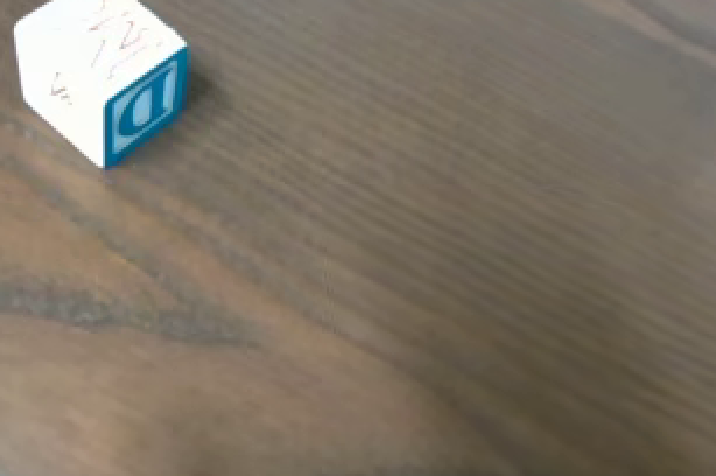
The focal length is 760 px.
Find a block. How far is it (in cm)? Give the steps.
Position in the image: (101, 57)
Opposite edges: (35, 10), (165, 124)
Size in the image = sqrt((165 - 35)**2 + (124 - 10)**2) = 173 px
True size ~ 4.2 cm
Distance from the camera = focal length * true size / size in the image = 760 * 4.2 / 173 = 18.5 cm
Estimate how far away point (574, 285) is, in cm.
22.5
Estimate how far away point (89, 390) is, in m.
0.178
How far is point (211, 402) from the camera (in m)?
0.184
